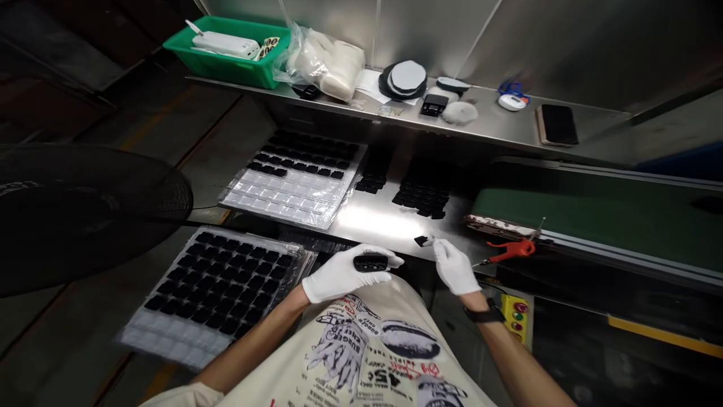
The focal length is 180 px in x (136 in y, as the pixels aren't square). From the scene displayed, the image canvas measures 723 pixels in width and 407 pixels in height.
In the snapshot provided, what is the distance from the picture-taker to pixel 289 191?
740 millimetres

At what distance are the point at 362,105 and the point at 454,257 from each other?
1.646 ft

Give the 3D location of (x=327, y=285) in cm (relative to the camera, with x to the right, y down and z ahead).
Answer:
(-4.8, 16.2, 26.8)

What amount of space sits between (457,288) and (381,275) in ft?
0.623

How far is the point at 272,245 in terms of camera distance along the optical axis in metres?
0.745

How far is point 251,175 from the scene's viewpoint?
0.763 m

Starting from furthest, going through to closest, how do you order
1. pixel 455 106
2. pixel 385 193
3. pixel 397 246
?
pixel 385 193, pixel 397 246, pixel 455 106

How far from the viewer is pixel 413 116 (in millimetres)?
421

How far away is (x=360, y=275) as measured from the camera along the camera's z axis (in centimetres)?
27.2

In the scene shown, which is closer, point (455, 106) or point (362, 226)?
point (455, 106)

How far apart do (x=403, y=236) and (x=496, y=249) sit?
1.217ft

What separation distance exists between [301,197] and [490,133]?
65.4cm

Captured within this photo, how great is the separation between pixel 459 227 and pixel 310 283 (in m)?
0.673

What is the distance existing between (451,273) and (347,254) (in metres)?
0.227

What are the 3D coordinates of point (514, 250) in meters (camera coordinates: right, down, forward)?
(0.455, 0.175, 0.516)

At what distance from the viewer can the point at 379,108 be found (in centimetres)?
42.0

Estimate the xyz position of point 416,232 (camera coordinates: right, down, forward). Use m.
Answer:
(0.232, 0.148, 0.718)

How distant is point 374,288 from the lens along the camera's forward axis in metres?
0.409

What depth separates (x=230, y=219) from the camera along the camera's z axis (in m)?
1.539

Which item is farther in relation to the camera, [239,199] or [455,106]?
[239,199]

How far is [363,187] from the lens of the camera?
765 mm

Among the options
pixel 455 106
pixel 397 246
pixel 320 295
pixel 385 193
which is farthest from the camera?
pixel 385 193

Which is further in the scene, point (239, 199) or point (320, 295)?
point (239, 199)
